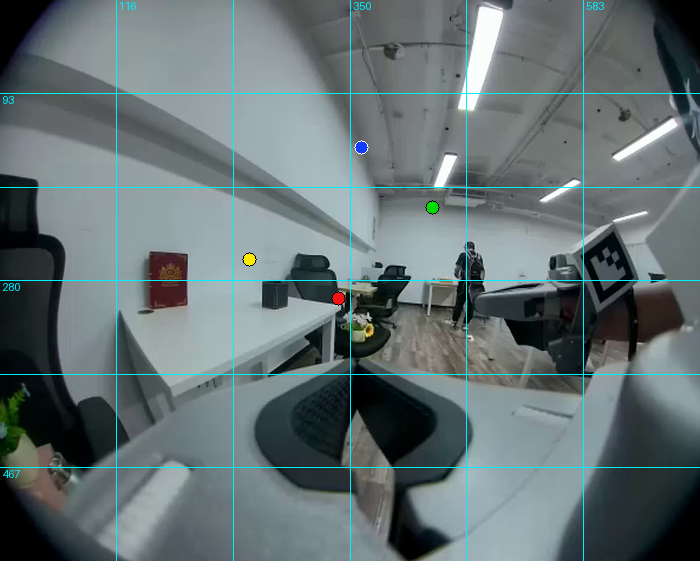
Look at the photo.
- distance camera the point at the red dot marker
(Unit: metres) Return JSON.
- {"result_m": 1.691}
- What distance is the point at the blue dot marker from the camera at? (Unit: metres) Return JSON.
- {"result_m": 2.647}
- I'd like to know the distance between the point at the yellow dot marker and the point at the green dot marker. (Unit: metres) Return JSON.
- {"result_m": 4.904}
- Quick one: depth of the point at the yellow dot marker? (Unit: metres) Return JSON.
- {"result_m": 1.050}
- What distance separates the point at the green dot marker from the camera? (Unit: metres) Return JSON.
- {"result_m": 4.469}
